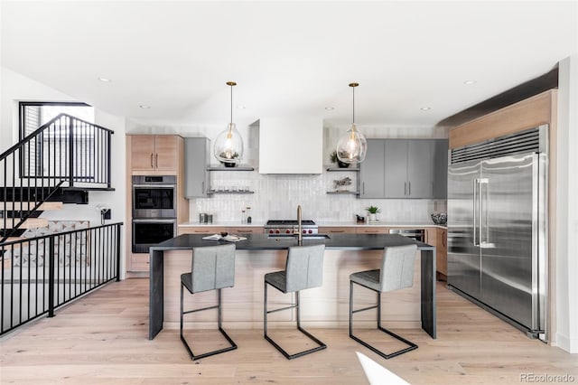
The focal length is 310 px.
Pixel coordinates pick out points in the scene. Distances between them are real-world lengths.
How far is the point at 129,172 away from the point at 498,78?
5096mm

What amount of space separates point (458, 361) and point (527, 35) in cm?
258

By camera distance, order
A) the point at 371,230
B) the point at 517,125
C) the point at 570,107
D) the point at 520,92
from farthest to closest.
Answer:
the point at 371,230
the point at 520,92
the point at 517,125
the point at 570,107

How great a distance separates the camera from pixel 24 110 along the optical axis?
5250 millimetres

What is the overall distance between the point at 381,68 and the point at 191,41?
174cm

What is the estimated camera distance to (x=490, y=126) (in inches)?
142

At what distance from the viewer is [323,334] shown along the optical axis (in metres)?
2.99

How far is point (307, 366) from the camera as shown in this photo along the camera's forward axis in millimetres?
2447

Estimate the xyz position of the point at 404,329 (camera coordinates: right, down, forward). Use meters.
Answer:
(1.16, 1.37, 3.14)

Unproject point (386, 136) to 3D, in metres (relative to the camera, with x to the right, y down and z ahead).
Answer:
(1.75, -0.99, 5.58)

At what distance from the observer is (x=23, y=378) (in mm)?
2287

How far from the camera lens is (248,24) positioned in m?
2.21

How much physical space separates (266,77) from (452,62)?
1.76 metres

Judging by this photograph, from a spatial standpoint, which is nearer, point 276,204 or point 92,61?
point 92,61

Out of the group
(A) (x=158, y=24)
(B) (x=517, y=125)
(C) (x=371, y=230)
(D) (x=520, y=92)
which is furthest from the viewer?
(C) (x=371, y=230)

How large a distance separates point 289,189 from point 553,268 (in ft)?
12.2

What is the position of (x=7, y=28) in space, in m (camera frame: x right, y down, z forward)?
(-2.03, -1.19, 2.26)

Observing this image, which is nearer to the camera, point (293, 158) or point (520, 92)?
point (520, 92)

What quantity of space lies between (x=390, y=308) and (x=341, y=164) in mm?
2651

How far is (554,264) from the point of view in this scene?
277cm

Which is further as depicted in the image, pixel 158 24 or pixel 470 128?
pixel 470 128

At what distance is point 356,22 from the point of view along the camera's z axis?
2174mm

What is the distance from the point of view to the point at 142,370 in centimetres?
239
